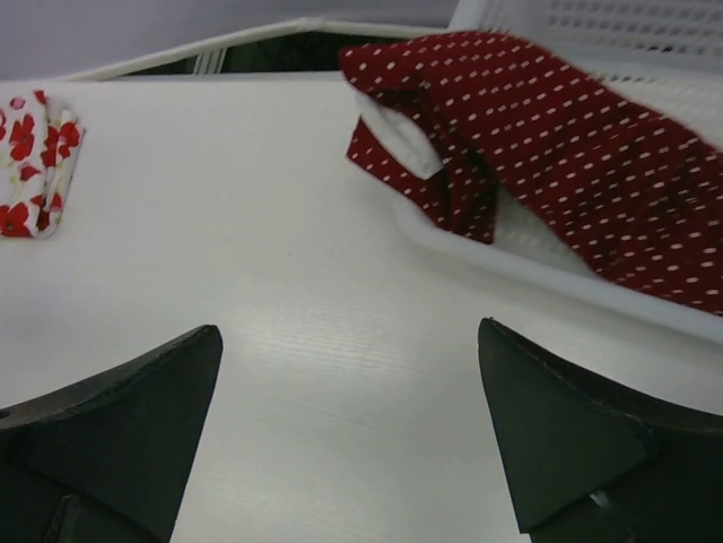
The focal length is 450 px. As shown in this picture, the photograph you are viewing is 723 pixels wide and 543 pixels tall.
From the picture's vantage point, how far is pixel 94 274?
1.660ft

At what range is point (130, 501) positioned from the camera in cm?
9.4

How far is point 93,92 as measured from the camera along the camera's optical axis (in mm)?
591

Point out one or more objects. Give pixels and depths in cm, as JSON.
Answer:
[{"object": "basket", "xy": [531, 269], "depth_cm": 27.6}, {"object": "dotted skirt", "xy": [565, 147], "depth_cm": 29.6}]

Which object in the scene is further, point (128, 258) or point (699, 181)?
point (128, 258)

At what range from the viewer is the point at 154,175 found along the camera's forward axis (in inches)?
20.45

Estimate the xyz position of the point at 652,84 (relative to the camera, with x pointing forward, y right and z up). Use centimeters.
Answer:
(38.1, 24.0, 15.4)

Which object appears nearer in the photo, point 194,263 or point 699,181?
point 699,181

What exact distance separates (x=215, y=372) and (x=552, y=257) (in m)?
0.29

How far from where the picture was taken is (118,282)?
0.49 metres

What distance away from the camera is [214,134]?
0.51m

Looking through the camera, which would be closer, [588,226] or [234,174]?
[588,226]

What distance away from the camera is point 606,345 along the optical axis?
13.43 inches

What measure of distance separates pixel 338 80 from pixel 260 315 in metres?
0.26

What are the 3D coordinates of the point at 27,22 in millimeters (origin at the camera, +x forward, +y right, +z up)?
(570, -420, 306)

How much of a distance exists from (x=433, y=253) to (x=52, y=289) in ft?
1.43

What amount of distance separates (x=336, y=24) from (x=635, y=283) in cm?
40.2

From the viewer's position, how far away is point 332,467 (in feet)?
1.23
